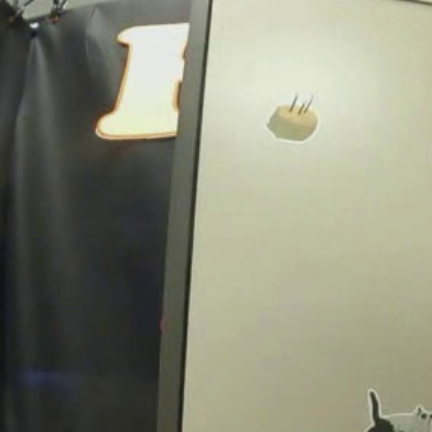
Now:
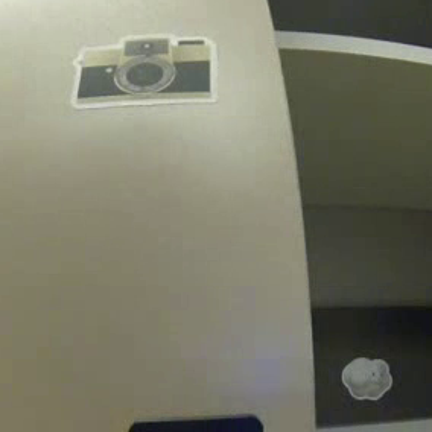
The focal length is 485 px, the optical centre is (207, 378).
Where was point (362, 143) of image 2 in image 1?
out of view
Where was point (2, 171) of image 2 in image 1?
[421, 217]
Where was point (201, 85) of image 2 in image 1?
out of view
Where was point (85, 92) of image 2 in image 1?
out of view
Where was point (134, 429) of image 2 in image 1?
out of view
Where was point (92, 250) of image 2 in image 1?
out of view
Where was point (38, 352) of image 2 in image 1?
out of view
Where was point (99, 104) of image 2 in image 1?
out of view
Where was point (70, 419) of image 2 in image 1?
out of view
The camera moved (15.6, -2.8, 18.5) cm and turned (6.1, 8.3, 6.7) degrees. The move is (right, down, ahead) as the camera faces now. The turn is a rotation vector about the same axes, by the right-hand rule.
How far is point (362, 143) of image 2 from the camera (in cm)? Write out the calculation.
Match in image 1: out of view, so can't triangulate
Depth: about 28.7 cm
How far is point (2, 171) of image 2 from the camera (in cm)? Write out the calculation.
Match in image 1: (421, 217)
Lens distortion: too large to triangulate
Depth: about 13.7 cm
